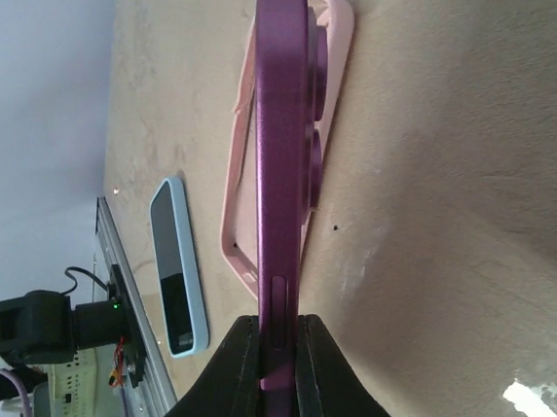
The spot at pixel <75, 395> lies at roughly 81.9 centimetres from the camera.
The depth at the spot at pixel <189, 119> is 32.1 centimetres.
Given the spot at pixel <168, 395> and the spot at pixel <446, 223>, the farther one from the lens is the spot at pixel <168, 395>.
From the look of it, the spot at pixel <487, 349> is 11.4 centimetres from the camera.
